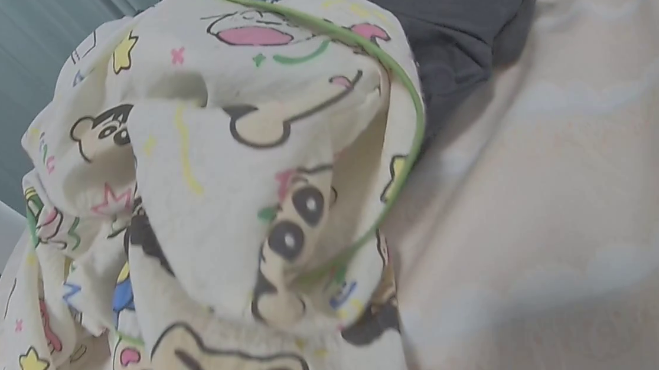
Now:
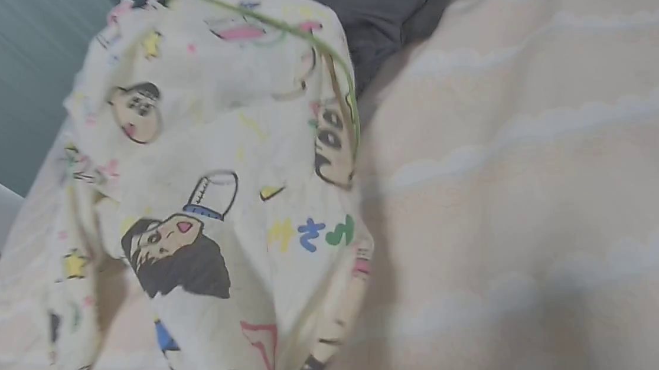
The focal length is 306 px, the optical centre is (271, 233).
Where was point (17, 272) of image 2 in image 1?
[0, 321]
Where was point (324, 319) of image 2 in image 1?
moved
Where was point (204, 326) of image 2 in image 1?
moved
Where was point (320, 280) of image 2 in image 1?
moved
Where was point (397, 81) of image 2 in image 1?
[491, 125]
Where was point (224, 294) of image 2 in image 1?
moved
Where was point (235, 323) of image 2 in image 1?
moved
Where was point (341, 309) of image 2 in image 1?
moved
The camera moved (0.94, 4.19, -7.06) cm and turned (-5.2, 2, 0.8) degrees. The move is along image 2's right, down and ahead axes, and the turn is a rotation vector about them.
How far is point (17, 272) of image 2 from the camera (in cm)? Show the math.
Match in image 1: (0, 321)
Lens distortion: too large to triangulate
Depth ~ 43.7 cm
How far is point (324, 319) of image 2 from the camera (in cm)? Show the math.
Match in image 1: it moved, so can't triangulate
Depth ~ 8.3 cm
